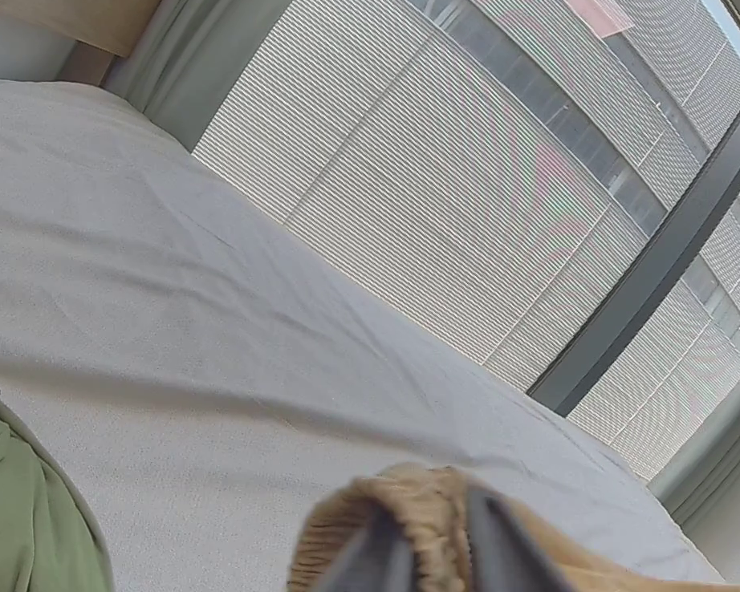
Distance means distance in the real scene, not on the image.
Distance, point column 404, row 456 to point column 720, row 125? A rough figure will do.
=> ~1.62 m
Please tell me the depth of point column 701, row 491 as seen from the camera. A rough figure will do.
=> Looks like 1.33 m.
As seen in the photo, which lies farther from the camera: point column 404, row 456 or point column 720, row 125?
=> That would be point column 720, row 125.
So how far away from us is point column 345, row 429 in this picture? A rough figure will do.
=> Estimated at 0.44 m.
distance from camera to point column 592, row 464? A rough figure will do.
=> Depth: 0.97 m.
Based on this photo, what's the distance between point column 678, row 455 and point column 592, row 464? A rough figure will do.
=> About 0.80 m apart.
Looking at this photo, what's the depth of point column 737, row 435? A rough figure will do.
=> Around 1.26 m.
